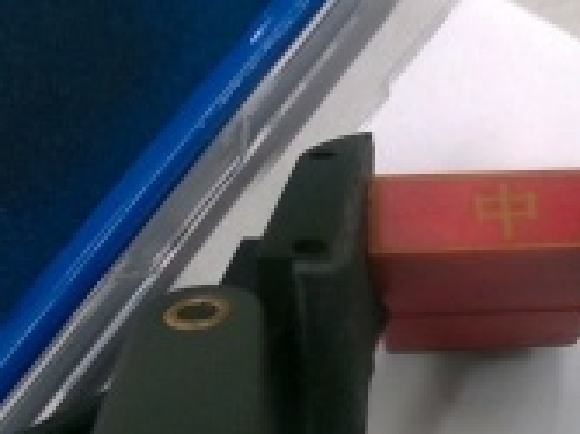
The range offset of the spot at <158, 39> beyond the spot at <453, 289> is 4cm.
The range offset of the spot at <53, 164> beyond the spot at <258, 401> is 7cm.
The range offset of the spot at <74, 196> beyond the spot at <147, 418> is 7cm.
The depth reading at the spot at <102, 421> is 7cm.
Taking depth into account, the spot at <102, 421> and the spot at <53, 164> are 8cm apart.
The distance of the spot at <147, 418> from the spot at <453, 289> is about 5cm.
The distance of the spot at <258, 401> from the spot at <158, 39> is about 10cm.
